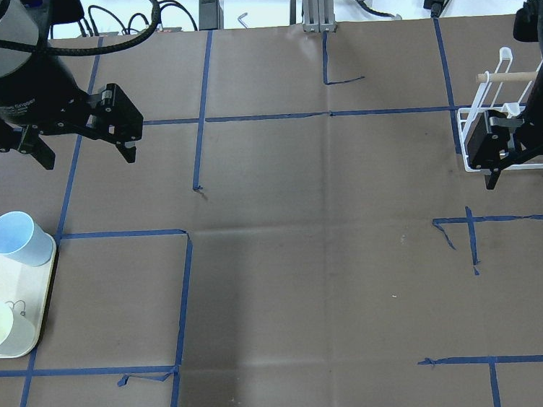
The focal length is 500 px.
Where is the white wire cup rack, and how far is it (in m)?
(502, 92), 0.975 m
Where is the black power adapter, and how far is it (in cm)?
(210, 12), 121.2 cm
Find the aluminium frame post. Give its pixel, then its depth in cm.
(318, 13), 102.7 cm
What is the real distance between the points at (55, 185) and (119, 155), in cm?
12.9
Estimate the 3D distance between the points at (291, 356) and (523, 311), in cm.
37.6
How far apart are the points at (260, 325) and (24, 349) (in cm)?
37.6
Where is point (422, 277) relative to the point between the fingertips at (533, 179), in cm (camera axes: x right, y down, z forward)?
-5.5, 13.0, 29.7
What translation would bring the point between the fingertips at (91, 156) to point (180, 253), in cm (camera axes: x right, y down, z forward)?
1.7, 12.1, 30.8
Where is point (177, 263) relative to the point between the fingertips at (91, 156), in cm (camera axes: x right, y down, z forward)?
1.3, 13.8, 30.4
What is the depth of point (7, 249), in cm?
84.8
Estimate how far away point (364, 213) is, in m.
0.89
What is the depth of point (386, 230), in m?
0.87
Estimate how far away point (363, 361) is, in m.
0.78
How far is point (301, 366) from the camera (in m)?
0.79
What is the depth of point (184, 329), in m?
0.82
